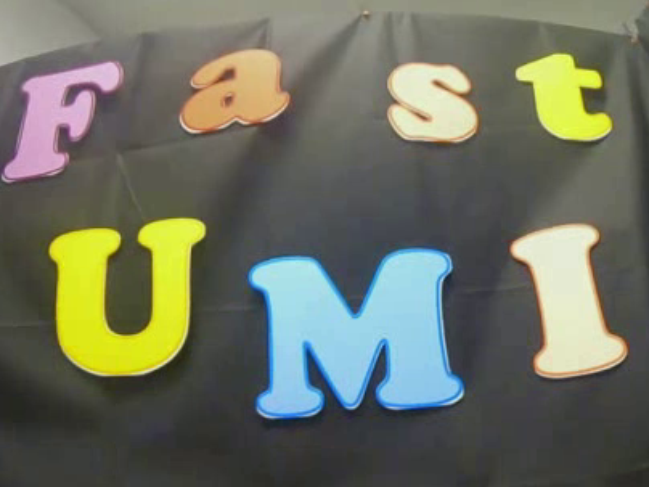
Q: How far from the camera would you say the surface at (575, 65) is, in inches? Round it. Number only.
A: 41
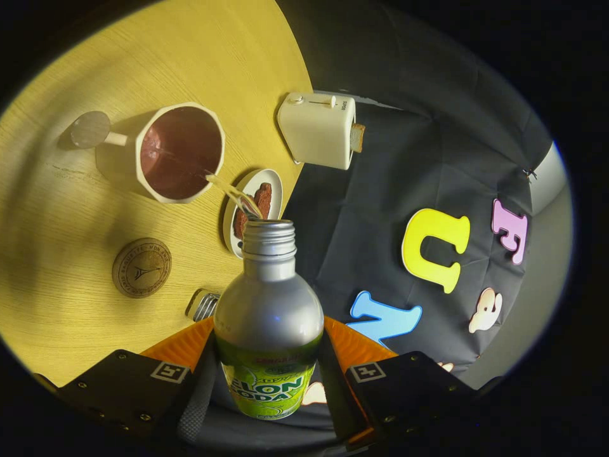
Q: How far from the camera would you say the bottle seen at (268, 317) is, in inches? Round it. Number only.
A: 3
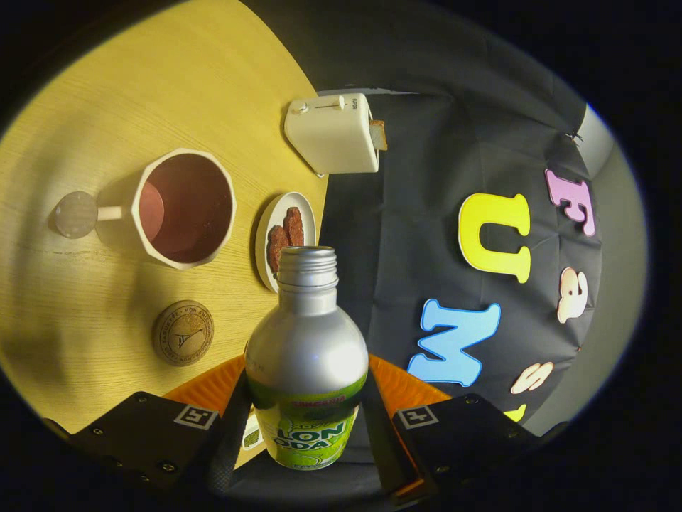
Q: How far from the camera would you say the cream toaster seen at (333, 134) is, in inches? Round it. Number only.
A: 14
